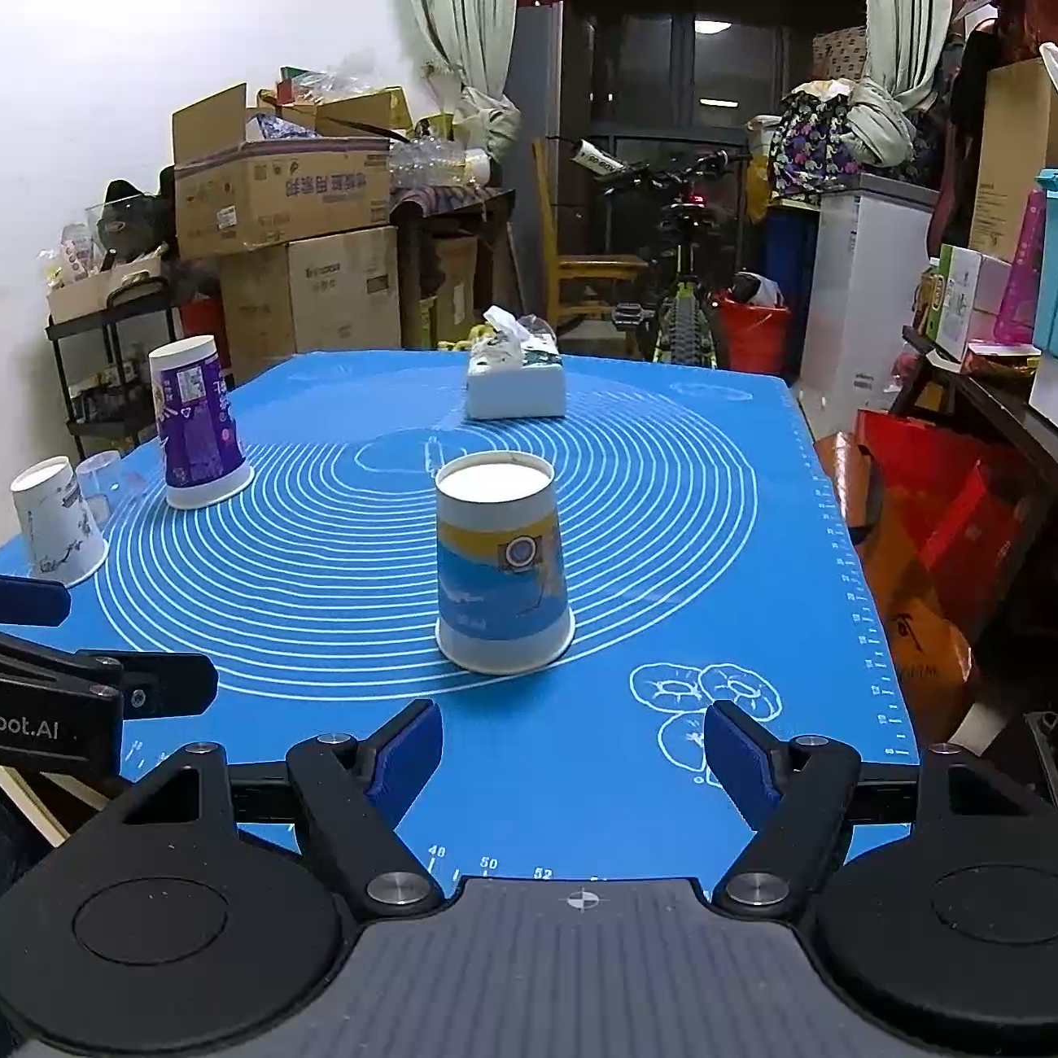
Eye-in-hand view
- the cream paper cup at [504, 615] estimated length: 100 mm
- the cream paper cup at [504, 615] est. width: 54 mm
- which nearer the cream paper cup at [504, 615] vs the purple paper cup at [202, 453]: the cream paper cup
- more distant: the bicycle or the white cup at [66, 548]: the bicycle
